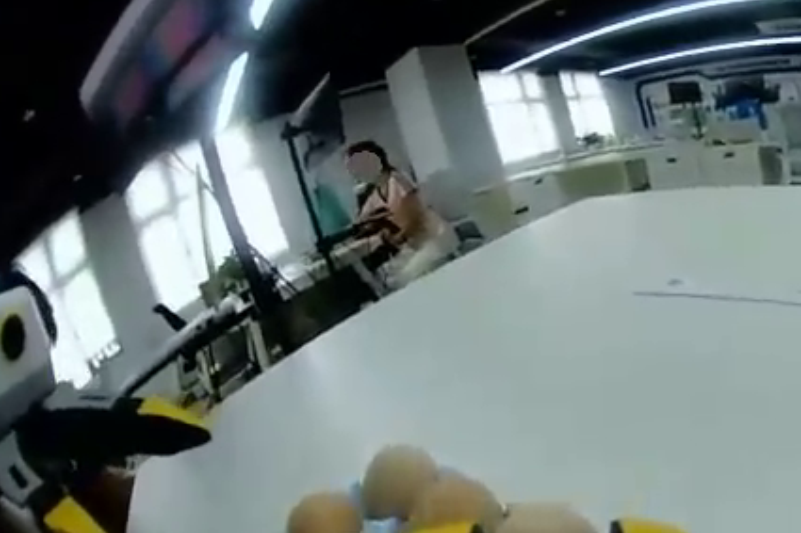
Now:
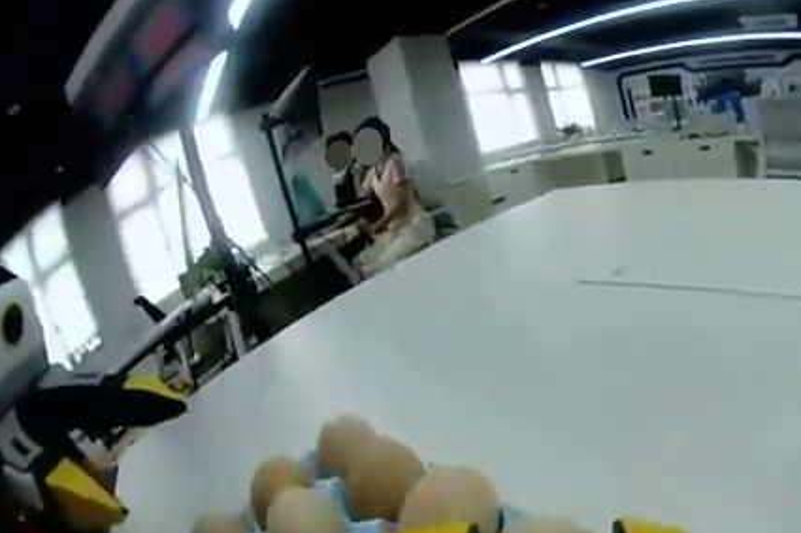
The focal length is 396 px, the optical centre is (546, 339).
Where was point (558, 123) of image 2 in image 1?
[578, 132]
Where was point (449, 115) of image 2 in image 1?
[470, 125]
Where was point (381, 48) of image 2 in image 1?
[400, 58]
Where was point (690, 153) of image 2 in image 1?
[715, 160]
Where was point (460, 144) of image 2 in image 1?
[482, 153]
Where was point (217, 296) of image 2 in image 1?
[240, 305]
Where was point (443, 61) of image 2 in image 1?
[463, 71]
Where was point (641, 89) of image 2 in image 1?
[660, 97]
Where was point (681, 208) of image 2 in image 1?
[716, 217]
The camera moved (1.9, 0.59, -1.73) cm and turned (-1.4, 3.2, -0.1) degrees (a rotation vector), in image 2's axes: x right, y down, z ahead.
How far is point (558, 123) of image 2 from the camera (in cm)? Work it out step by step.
Match in image 1: (578, 132)
Lens distortion: too large to triangulate
Estimated depth ≈ 563.3 cm
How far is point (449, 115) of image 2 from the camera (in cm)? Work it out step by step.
Match in image 1: (470, 125)
Lens distortion: too large to triangulate
Estimated depth ≈ 376.7 cm
